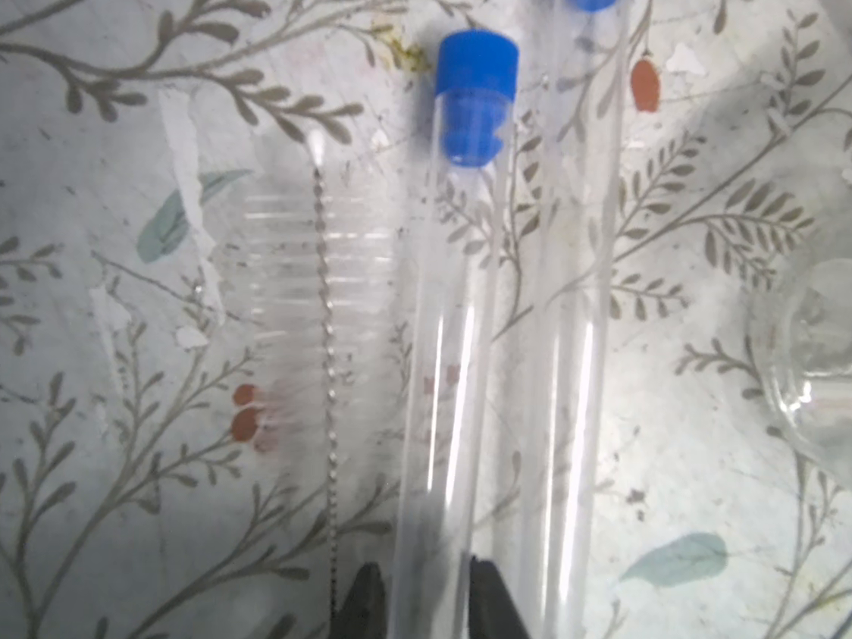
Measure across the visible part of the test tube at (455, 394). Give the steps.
True size ≈ 1.6 cm
Opposite edges: (407, 389), (484, 397)
Size in the image = √((484 - 407)² + (397 - 389)²) = 77 px
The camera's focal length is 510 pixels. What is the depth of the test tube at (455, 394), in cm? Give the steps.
Distance = focal length · true size / size in the image = 510 · 1.6 / 77 = 10.6 cm
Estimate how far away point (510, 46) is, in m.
0.095
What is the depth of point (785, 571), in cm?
11.8
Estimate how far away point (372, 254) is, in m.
0.102
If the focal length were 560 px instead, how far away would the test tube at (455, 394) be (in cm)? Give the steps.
Distance = focal length · true size / size in the image = 560 · 1.6 / 77 = 11.6 cm
